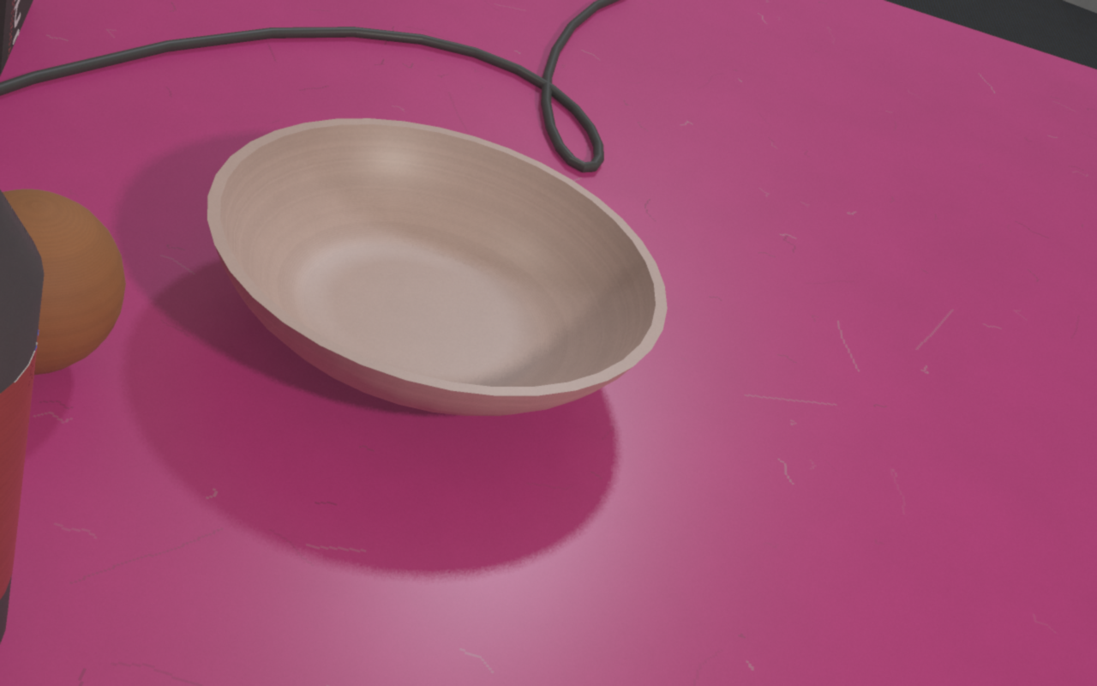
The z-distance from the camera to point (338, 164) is 15.6 inches.
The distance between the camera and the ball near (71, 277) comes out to 11.9 inches.
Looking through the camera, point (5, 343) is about 8.5 inches away.
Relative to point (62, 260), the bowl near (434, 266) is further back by 3.7 inches.
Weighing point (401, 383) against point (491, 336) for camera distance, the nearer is point (401, 383).
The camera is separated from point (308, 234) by 15.1 inches.
